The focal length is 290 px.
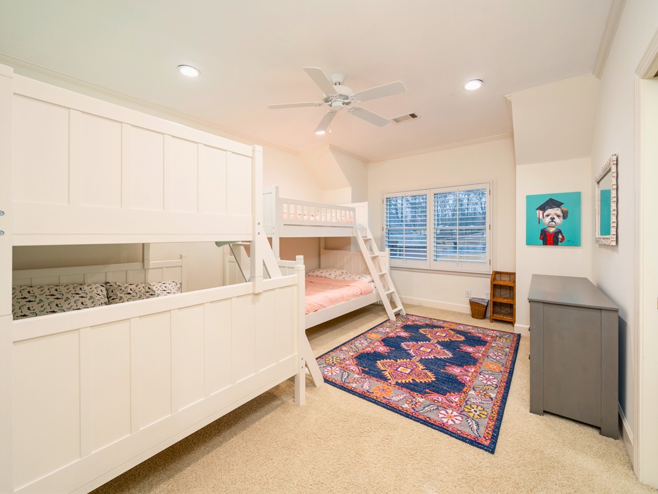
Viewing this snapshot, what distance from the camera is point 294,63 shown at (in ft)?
8.02

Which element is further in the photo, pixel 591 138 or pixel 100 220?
pixel 591 138

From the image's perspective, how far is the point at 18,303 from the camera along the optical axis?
211 centimetres

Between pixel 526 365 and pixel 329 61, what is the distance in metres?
3.23

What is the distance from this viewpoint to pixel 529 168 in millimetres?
3485

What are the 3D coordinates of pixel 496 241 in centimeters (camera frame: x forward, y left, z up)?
(420, -248, 9)

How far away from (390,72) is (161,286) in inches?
112

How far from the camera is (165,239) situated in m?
1.49

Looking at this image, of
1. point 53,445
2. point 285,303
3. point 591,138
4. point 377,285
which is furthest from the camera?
point 377,285

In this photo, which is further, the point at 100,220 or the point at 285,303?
the point at 285,303

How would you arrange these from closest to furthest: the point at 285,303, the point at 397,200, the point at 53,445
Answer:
the point at 53,445 → the point at 285,303 → the point at 397,200

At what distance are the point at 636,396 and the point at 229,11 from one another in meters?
3.23

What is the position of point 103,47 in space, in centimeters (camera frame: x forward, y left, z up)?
(226, 170, 152)

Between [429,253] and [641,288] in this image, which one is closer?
[641,288]

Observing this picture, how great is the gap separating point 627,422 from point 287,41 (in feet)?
10.9

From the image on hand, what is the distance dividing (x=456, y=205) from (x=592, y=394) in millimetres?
3176

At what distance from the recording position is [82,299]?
7.64 feet

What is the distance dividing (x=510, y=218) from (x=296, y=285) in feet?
11.5

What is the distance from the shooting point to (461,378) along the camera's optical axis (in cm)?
246

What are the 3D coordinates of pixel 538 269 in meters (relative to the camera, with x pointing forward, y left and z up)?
(3.43, -2.55, -0.27)

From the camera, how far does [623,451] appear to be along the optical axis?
62.8 inches

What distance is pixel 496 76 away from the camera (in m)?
2.58

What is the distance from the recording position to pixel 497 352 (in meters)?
2.97
